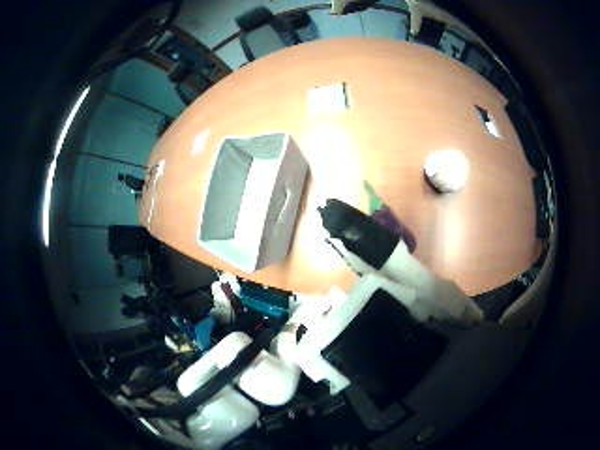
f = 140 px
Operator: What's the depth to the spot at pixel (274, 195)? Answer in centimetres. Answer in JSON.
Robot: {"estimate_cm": 30.3}
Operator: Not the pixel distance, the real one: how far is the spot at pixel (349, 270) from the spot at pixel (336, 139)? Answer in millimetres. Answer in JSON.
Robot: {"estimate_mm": 403}
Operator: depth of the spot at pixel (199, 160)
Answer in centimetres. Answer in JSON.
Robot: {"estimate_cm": 68.3}
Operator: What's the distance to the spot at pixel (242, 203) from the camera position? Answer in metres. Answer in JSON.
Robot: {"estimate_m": 0.512}
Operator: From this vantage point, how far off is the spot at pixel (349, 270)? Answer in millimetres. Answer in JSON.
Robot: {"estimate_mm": 372}
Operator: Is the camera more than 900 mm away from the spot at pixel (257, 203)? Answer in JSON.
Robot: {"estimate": false}
